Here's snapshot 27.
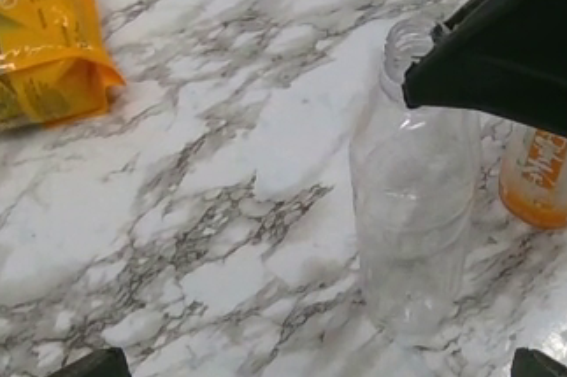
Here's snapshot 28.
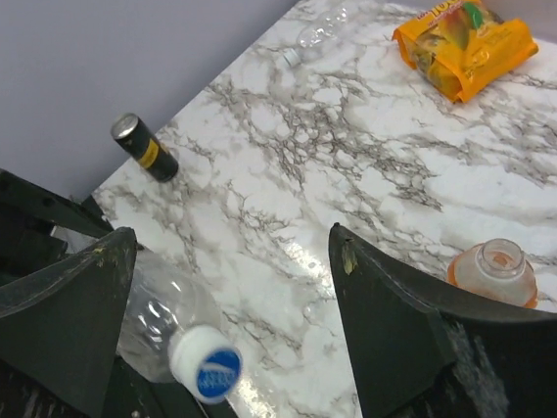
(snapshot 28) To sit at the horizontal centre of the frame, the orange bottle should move left.
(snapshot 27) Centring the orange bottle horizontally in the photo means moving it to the left.
